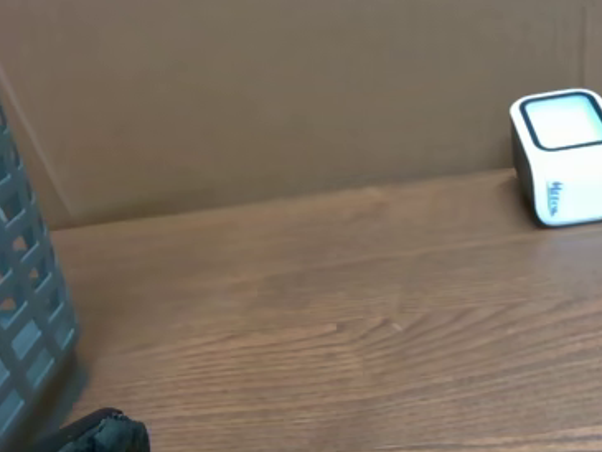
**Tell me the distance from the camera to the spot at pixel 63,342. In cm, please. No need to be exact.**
Close to 38 cm.

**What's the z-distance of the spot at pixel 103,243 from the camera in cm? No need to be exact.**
Roughly 65 cm from the viewpoint.

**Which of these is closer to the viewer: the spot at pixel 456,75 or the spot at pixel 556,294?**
The nearer one is the spot at pixel 556,294.

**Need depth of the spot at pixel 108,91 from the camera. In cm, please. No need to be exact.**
66 cm, roughly.

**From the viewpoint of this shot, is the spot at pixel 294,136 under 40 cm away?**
no

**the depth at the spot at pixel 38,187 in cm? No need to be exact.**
Approximately 74 cm.

